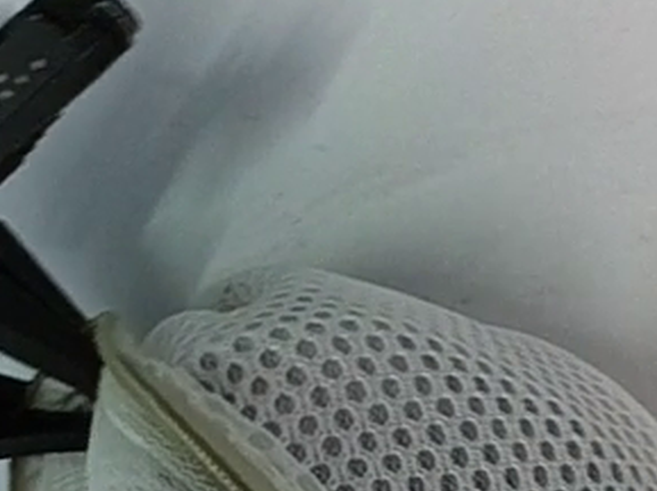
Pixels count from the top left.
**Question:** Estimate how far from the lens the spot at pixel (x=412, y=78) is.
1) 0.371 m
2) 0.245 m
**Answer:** 2

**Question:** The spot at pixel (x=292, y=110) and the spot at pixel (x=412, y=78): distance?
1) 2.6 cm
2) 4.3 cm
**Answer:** 2

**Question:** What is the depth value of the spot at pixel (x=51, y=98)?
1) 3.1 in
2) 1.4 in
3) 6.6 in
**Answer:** 3

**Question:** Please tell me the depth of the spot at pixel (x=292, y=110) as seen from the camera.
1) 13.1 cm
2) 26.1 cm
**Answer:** 2

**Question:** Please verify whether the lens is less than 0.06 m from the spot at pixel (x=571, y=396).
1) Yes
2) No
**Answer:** 2

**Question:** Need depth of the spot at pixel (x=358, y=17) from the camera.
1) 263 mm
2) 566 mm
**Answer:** 1

